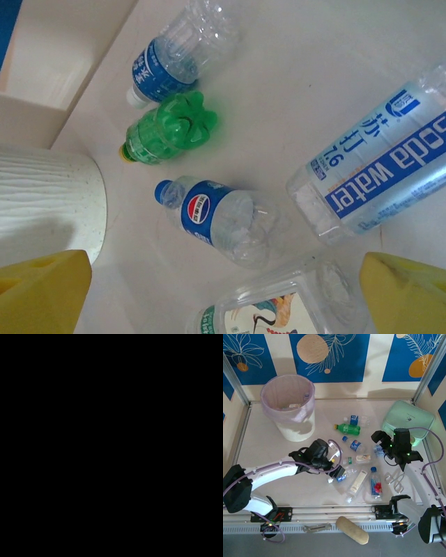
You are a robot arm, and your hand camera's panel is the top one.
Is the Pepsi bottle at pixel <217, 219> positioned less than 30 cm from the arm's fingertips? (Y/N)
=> Y
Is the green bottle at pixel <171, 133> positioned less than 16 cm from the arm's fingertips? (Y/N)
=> N
